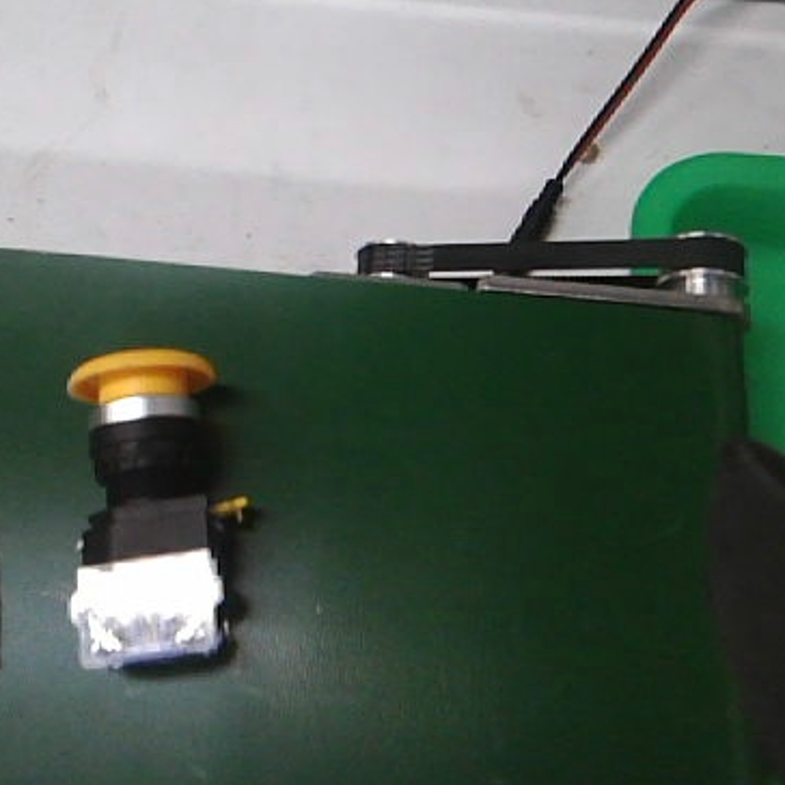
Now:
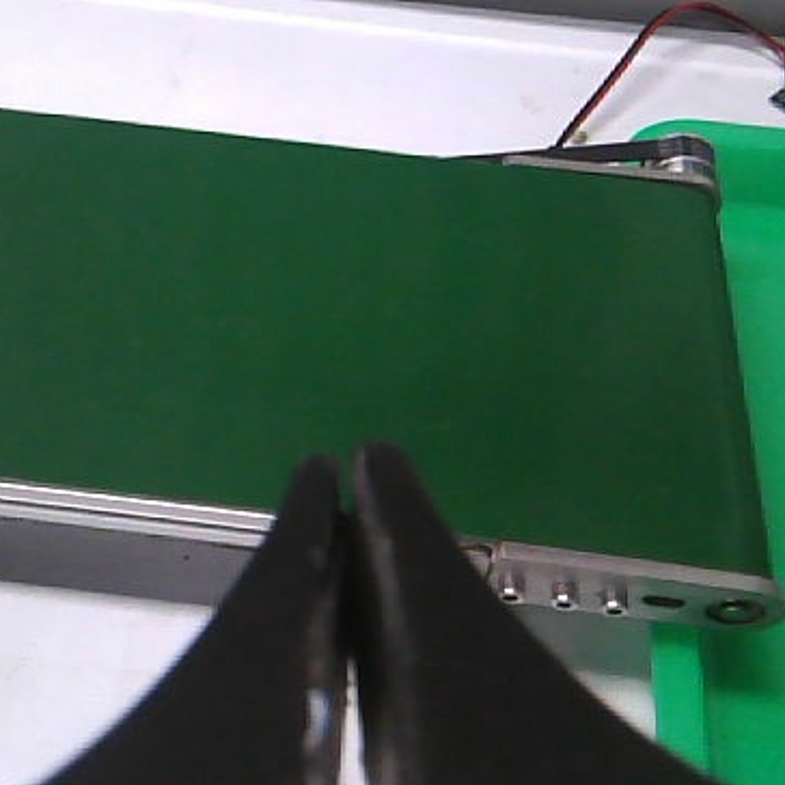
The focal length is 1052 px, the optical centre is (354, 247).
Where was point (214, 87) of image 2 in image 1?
[148, 97]
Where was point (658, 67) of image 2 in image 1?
[696, 41]
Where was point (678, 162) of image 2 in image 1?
[699, 277]
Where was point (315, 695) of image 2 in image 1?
on the gripper
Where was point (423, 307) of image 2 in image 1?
[374, 509]
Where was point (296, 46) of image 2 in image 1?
[247, 30]
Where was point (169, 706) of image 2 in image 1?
on the gripper
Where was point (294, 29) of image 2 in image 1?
[245, 3]
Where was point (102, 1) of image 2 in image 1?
out of view
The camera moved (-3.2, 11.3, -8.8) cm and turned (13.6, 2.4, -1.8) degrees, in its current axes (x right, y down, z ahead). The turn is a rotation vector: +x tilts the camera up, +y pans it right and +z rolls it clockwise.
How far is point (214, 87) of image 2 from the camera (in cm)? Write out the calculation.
In image 1: (148, 97)
Lens distortion: small
Corrected for the turn = (148, 97) rotated by (-13.6, -2.4, 1.8) degrees = (104, 341)
Disparity in y = 341 - 87 = 254 px
Pixels from centre = 341 - 247 = 94 px
Depth = (focal length · move down - pixels from centre · move ahead) / disparity = (1052 · 11.3 - 94 · (-8.8)) / 254 = (11887.6 - (-827.2)) / 254 = 12714.8 / 254 = 50.1 cm
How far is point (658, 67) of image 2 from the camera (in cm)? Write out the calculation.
In image 1: (696, 41)
Lens distortion: small
Corrected for the turn = (696, 41) rotated by (-13.6, -2.4, 1.8) degrees = (645, 304)
Disparity in y = 304 - 67 = 237 px
Pixels from centre = 304 - 247 = 57 px
Depth = (focal length · move down - pixels from centre · move ahead) / disparity = (1052 · 11.3 - 57 · (-8.8)) / 237 = (11887.6 - (-501.6)) / 237 = 12389.2 / 237 = 52.3 cm
